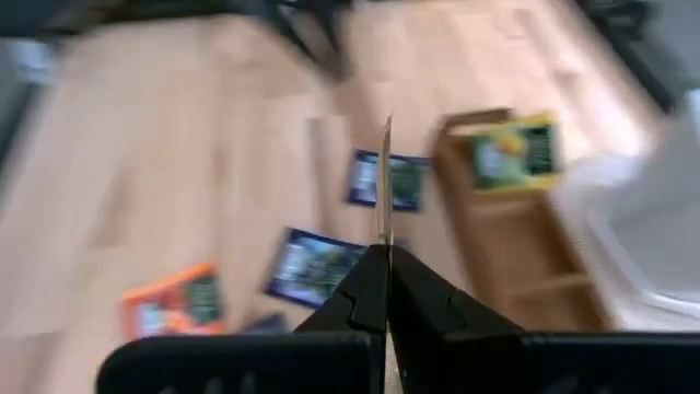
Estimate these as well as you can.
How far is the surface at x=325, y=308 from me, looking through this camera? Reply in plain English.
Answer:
I'd say 6.6 cm.
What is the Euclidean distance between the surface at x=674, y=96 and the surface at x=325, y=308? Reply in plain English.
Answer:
~51.9 cm
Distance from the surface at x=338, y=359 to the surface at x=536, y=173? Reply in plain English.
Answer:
Roughly 31.2 cm.
